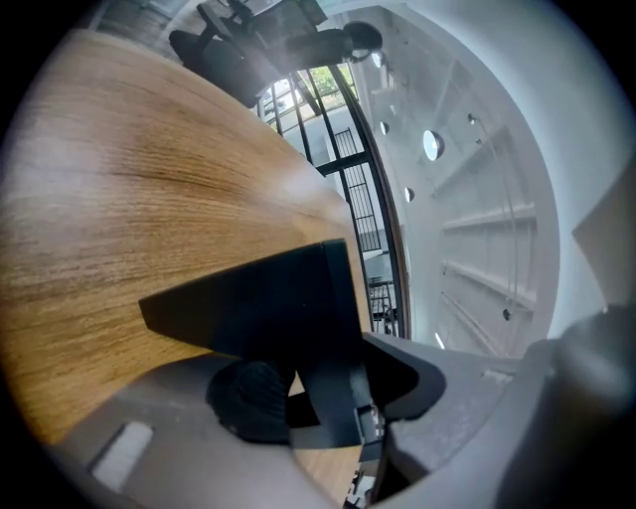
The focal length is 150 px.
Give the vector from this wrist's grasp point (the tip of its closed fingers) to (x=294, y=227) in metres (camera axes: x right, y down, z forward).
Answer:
(-0.051, -0.102, 0.120)

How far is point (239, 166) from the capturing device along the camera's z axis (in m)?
0.140

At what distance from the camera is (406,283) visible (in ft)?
2.379

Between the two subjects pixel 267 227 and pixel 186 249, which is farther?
pixel 267 227

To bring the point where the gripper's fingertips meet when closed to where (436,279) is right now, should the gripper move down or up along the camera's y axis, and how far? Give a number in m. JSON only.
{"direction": "down", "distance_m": 0.803}

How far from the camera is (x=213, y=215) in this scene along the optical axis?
10.9 cm

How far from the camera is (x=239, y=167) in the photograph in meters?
0.140

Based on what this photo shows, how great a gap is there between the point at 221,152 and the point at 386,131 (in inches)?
279.41

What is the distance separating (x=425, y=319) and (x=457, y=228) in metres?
3.950

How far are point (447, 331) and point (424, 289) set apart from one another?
6.275ft

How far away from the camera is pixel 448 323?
445.5cm

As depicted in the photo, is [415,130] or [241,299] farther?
[415,130]

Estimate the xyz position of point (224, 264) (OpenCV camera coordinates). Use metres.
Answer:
(-0.083, 0.006, 0.113)

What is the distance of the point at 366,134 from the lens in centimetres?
71.0

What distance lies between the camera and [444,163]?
327.3 centimetres

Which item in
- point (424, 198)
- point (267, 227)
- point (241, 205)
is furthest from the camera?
point (424, 198)

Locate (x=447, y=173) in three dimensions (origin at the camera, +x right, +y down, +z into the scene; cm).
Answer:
(370.7, -252.0, 333.3)

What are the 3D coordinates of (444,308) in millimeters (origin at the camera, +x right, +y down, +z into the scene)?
(4803, 1979, 4793)

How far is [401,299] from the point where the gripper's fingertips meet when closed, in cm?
76.3

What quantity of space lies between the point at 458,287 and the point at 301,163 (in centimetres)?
594.7

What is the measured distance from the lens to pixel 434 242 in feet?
16.164

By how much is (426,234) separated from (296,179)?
6.285 meters

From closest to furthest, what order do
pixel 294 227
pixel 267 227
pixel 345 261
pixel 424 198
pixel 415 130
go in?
pixel 345 261
pixel 267 227
pixel 294 227
pixel 415 130
pixel 424 198

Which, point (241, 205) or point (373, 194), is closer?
point (241, 205)

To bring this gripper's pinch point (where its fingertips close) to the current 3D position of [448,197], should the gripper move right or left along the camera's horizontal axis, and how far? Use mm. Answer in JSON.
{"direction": "right", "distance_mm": 3987}

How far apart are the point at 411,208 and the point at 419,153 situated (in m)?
2.055

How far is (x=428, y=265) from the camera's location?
5.190 metres
